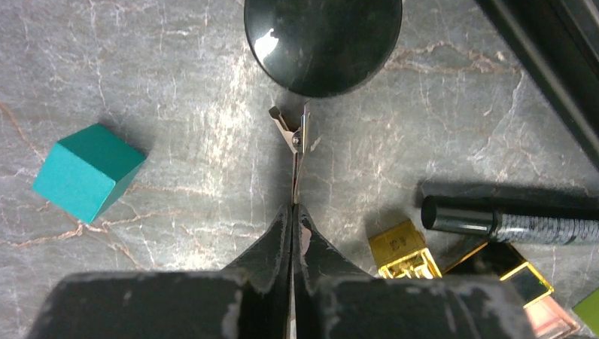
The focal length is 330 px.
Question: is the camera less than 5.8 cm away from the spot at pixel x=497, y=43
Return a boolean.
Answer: false

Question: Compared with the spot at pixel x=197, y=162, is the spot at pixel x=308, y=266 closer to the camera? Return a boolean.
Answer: true

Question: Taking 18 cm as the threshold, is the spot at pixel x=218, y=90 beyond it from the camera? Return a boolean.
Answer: false

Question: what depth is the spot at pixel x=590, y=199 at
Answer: approx. 14.7 cm

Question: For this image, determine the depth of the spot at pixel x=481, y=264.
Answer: approx. 14.5 cm

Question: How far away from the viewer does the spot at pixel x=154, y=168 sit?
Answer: approx. 14.5 cm

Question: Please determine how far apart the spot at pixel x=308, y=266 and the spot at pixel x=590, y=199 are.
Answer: approx. 14.6 cm

